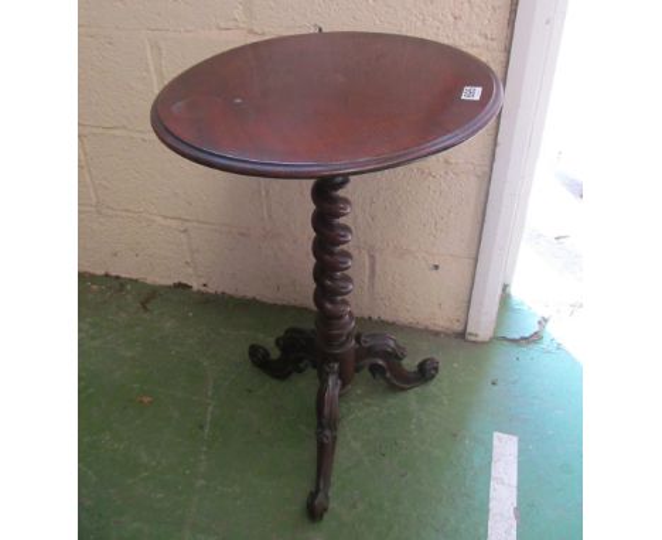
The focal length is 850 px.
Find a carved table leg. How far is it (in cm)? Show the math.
Location: (330, 324)
Opposite edges: (321, 516), (333, 177)
Size in pixels = √((333 - 321)² + (516 - 177)²) = 339 px
True size ≈ 61.0 cm
Depth = focal length · true size / size in pixels = 850 · 61.0 / 339 = 152.9 cm
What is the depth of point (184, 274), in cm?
202.3
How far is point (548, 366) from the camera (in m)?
1.757
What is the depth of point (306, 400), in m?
1.726
